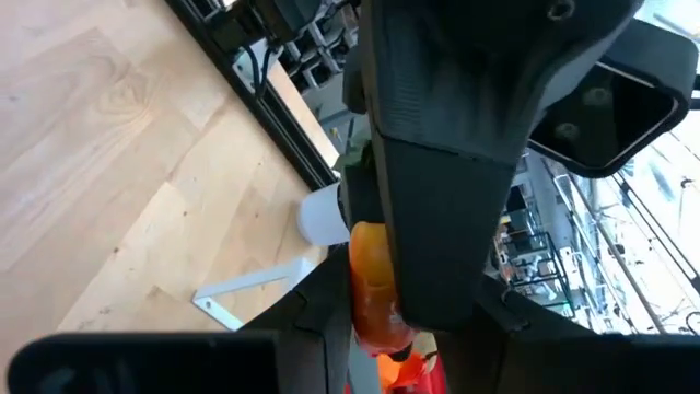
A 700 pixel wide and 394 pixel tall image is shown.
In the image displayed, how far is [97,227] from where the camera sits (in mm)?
292

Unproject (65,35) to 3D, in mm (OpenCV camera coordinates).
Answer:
(-259, -149, 315)

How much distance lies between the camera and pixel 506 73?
0.078 meters

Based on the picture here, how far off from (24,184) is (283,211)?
0.323m

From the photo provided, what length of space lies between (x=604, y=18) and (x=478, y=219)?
4.9 centimetres

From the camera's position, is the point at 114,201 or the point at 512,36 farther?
the point at 114,201

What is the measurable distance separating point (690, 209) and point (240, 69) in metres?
5.208

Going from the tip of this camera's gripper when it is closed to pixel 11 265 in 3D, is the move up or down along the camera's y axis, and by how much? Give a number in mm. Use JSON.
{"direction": "down", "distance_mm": 26}

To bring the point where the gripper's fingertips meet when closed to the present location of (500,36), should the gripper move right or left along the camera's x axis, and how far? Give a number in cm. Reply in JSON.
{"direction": "right", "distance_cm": 2.2}

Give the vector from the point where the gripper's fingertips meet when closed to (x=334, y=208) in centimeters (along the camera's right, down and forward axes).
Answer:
(-3.7, -0.5, 42.8)

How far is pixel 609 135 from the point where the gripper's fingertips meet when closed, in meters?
0.103

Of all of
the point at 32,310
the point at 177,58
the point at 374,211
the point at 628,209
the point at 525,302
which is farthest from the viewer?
the point at 628,209

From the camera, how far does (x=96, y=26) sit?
1.136 feet

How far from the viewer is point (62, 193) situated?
0.906 ft

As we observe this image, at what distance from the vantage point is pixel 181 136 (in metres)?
0.404

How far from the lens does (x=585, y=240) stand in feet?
15.766

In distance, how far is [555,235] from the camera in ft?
16.424

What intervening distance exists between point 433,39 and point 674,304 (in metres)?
5.657

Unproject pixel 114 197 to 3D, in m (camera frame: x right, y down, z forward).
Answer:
(-0.212, -0.002, 0.312)

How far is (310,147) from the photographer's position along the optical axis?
0.645 meters

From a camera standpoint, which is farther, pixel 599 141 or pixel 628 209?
pixel 628 209

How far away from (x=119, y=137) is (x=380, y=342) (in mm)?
346

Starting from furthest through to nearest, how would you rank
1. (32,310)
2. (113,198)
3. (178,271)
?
(178,271) → (113,198) → (32,310)

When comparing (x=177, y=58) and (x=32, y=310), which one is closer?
(x=32, y=310)

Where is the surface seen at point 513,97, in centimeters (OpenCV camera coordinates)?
(3.5, -2.2, 7.6)

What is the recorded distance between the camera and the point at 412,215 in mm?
72

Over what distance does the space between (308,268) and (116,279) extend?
0.161 meters
